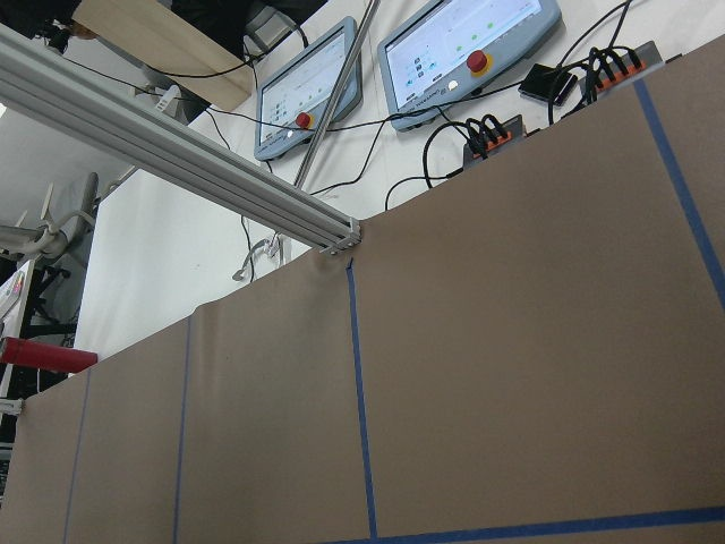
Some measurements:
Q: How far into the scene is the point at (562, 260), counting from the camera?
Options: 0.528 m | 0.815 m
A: 0.528 m
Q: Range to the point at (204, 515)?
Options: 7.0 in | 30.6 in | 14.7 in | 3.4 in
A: 30.6 in
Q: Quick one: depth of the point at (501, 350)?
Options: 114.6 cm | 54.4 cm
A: 54.4 cm
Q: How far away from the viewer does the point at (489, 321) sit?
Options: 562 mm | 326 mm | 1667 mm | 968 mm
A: 562 mm
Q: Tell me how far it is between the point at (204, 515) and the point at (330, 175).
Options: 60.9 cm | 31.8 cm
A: 60.9 cm
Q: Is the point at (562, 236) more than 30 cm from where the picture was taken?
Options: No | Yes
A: Yes
